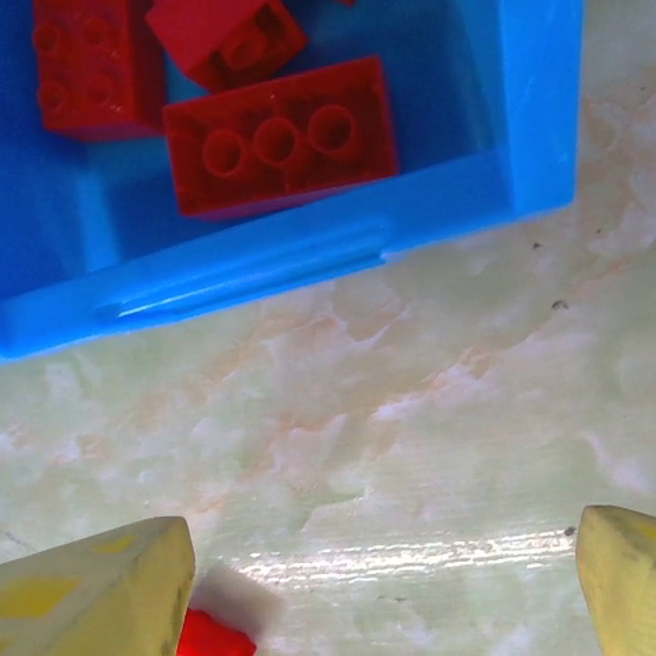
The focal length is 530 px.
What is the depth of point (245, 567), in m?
0.190
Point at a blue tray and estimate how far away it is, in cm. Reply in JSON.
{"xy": [64, 245], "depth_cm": 16.2}
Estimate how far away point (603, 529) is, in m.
0.082
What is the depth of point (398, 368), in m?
0.173
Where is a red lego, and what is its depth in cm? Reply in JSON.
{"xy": [286, 142], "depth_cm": 14.9}
